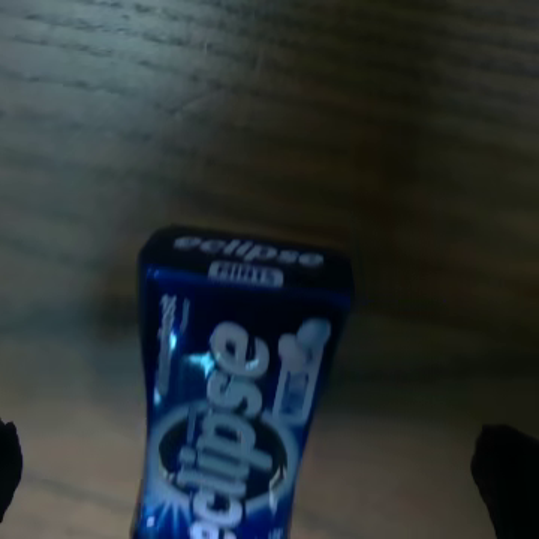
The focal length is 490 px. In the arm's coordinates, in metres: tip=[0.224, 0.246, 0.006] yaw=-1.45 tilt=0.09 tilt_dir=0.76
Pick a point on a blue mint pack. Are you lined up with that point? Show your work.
Blue mint pack: at (237, 393)
Going straight down, the gripper lands at: (253, 424)
Gap right in the picture ~ -0.003 m
Gap up in the picture ~ 0.011 m
Picture right, in the arm's axes = (cos(yaw), sin(yaw)) = (cos(-1.45), sin(-1.45)) = (0.121, -0.993)
Picture up, in the arm's axes = (-sin(yaw), cos(yaw)) = (0.993, 0.121)
Move = gap right * picture right + gap up * picture up = -0.003 * (0.121, -0.993) + 0.011 * (0.993, 0.121) = (0.011, 0.004) m
Goal = tip + move = (0.224, 0.246) + (0.011, 0.004) = (0.235, 0.250) m
Distance to move = sqrt(0.011**2 + 0.004**2) = 0.012 m
Lined up (within 0.02 m)? 0.012 < 0.02, so yes
